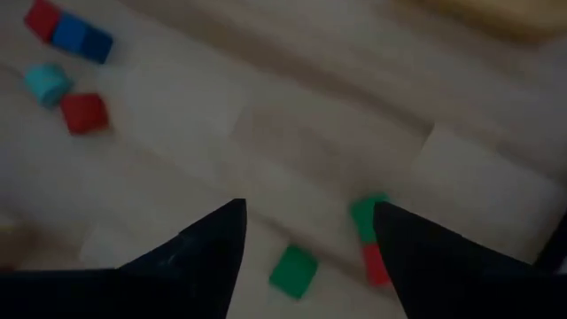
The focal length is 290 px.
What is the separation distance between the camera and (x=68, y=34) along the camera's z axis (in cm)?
25.8

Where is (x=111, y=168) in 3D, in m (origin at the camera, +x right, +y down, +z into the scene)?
(-0.172, 0.008, 0.284)

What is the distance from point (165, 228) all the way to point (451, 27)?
30.8 centimetres

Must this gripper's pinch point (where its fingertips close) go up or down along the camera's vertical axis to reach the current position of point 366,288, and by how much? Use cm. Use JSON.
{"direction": "down", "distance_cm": 9.0}

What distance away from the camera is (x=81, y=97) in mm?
270

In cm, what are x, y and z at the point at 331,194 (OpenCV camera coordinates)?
(4.0, 2.9, 25.1)

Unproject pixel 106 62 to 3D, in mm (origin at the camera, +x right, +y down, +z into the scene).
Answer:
(-178, -98, 286)

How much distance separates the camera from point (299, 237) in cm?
25.5

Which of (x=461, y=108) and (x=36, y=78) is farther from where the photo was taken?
(x=36, y=78)

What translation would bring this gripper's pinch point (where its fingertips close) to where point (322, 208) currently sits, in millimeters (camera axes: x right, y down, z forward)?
(21, 23, 143)

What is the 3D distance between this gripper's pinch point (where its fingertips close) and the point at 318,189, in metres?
0.145

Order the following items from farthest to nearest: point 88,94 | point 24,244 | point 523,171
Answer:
point 24,244, point 88,94, point 523,171

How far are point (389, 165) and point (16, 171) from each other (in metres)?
0.375

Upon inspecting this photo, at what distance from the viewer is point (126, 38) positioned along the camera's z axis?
28.2 centimetres

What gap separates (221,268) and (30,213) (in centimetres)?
33.2

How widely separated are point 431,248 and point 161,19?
30.2 centimetres

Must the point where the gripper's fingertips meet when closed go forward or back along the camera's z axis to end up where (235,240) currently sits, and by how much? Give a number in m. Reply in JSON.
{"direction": "back", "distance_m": 0.020}

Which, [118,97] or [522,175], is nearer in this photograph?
[522,175]

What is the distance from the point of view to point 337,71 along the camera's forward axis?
0.822ft

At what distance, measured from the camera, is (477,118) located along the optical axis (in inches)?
9.18

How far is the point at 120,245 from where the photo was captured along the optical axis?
28.2 centimetres

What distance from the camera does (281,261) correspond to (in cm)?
24.0

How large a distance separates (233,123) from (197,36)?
0.090 metres

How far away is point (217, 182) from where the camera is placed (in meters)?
0.267

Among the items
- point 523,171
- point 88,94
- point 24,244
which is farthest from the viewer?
point 24,244

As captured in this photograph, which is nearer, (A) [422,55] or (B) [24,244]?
(A) [422,55]

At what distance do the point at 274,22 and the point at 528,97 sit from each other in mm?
219
